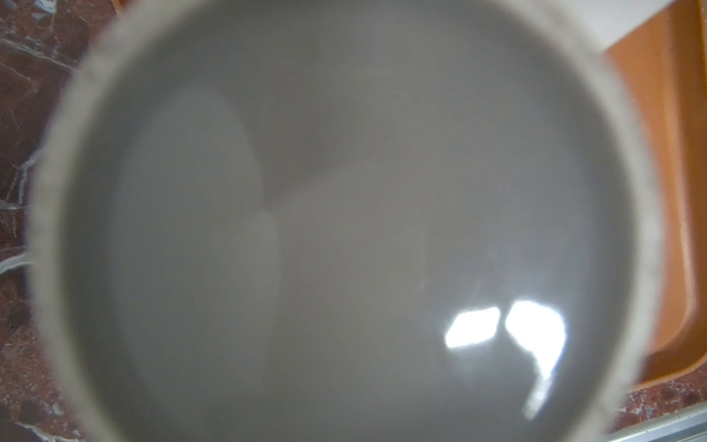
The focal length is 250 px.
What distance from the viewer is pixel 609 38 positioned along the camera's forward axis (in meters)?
0.133

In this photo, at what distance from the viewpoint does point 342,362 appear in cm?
14.1

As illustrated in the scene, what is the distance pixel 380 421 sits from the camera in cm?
6.0

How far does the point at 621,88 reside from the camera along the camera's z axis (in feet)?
0.446

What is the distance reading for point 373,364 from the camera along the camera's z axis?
14.3 centimetres

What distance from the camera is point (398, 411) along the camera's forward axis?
0.476ft

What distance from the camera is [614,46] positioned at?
133mm

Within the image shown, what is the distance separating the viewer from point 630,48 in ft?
0.438

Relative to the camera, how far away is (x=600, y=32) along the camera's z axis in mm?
132
